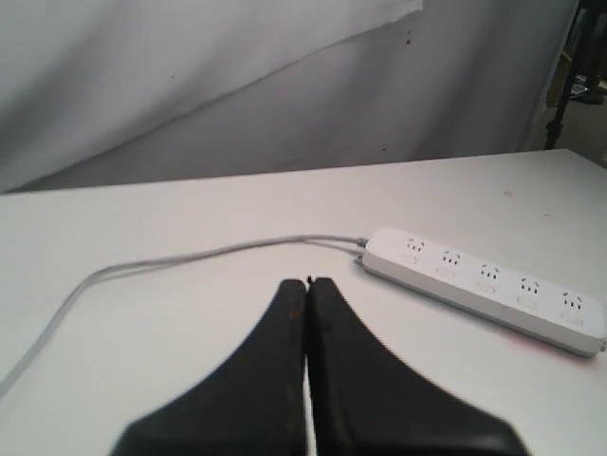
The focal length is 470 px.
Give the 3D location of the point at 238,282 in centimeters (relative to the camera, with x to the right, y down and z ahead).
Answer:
(-6.9, 8.2, 50.7)

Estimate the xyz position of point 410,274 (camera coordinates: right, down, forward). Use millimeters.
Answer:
(120, 74, 518)

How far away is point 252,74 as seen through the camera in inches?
37.21

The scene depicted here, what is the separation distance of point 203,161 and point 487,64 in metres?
0.79

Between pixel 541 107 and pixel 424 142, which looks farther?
pixel 541 107

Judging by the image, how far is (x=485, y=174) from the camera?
828 millimetres

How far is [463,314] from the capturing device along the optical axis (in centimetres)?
50.0

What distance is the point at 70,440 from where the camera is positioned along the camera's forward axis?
34.1 centimetres

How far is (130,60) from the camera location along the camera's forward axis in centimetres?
81.8

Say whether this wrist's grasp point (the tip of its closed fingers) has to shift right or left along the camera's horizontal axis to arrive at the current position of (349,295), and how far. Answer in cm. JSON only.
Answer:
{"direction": "right", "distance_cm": 5.0}

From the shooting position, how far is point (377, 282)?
1.748 feet

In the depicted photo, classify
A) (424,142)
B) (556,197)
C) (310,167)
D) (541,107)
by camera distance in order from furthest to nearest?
(541,107) → (424,142) → (310,167) → (556,197)

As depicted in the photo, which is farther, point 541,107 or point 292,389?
point 541,107

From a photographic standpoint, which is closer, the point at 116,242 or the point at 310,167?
the point at 116,242

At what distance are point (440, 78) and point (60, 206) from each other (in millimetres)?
941

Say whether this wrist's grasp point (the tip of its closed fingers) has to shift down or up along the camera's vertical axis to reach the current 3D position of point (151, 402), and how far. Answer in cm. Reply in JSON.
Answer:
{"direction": "down", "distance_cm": 12.3}

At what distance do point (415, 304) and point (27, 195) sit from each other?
19.82 inches

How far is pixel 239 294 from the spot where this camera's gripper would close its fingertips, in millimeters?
382

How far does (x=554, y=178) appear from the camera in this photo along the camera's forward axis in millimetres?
841

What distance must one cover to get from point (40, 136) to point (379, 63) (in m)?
0.71

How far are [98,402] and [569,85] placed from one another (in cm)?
133.4

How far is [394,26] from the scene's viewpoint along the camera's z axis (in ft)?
3.42

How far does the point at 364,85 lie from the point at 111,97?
556mm

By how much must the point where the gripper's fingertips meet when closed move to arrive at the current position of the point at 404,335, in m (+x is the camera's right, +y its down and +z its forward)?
(0.100, 0.096, 0.346)

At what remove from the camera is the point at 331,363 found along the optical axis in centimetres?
7.7

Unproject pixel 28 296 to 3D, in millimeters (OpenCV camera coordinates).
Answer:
(-264, 87, 457)

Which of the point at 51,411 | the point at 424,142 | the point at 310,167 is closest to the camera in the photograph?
the point at 51,411
